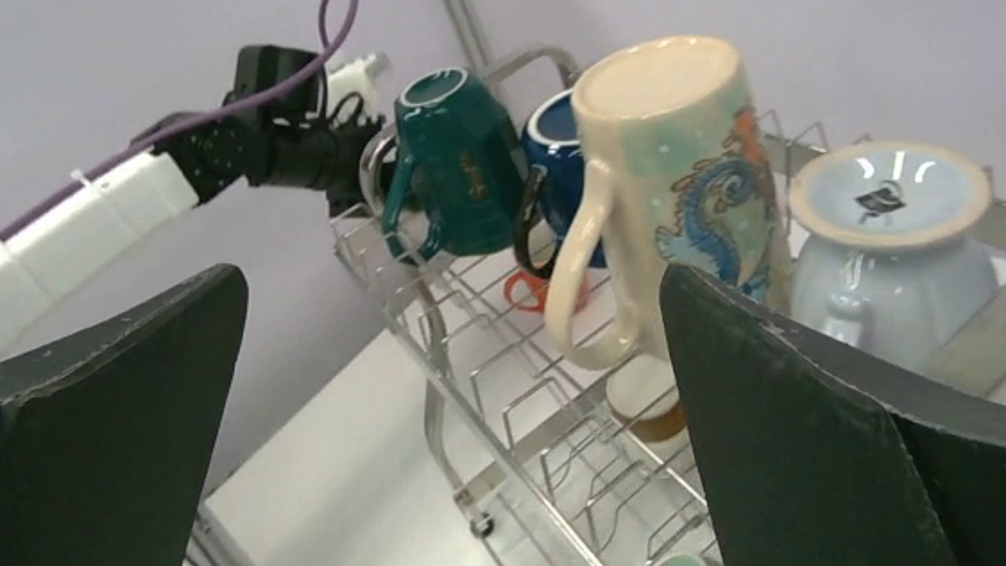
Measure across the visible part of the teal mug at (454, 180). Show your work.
Actual size ≈ 12.1 cm
Opposite edges: (447, 252), (467, 72)
Size in the image = sqrt((467 - 447)^2 + (252 - 72)^2) = 181 px
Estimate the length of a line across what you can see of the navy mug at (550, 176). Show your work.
Actual size ≈ 11.2 cm
Opposite edges: (543, 278), (557, 96)
Size in the image = sqrt((557 - 543)^2 + (278 - 96)^2) = 183 px
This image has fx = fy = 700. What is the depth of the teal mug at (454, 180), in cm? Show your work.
Distance = focal length * actual size / size in the image = 700 * 12.1 / 181 = 46.8 cm
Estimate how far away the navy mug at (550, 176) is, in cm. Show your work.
Distance = focal length * actual size / size in the image = 700 * 11.2 / 183 = 42.8 cm
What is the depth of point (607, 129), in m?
0.294
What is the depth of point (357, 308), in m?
1.036
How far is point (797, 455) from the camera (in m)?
0.090
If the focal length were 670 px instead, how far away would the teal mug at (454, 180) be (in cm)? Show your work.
Distance = focal length * actual size / size in the image = 670 * 12.1 / 181 = 44.8 cm
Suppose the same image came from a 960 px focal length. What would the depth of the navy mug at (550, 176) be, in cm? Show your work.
Distance = focal length * actual size / size in the image = 960 * 11.2 / 183 = 58.8 cm
